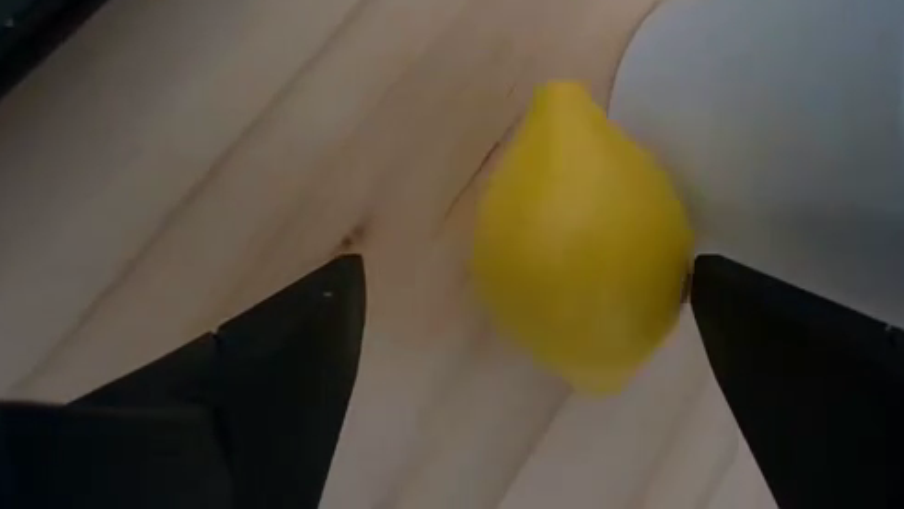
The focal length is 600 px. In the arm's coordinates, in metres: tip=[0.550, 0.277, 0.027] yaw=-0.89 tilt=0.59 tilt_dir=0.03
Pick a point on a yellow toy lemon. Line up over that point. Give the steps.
Yellow toy lemon: pixel (583, 237)
Spot straight below the gripper: (532, 288)
Gap right in the picture ≈ 0.007 m
Gap up in the picture ≈ 0.010 m
Picture right, in the arm's axes = (cos(yaw), sin(yaw)) = (cos(-0.89), sin(-0.89)) = (0.629, -0.777)
Picture up, in the arm's axes = (-sin(yaw), cos(yaw)) = (0.777, 0.629)
Move = gap right · picture right + gap up · picture up = 0.007 · (0.629, -0.777) + 0.010 · (0.777, 0.629) = (0.012, 0.001) m
Goal = tip + move = (0.550, 0.277) + (0.012, 0.001) = (0.562, 0.278) m
Length of the move = √(0.012² + 0.001²) = 0.012 m
Already lined up (within 0.02 m)? 0.012 < 0.02, so yes
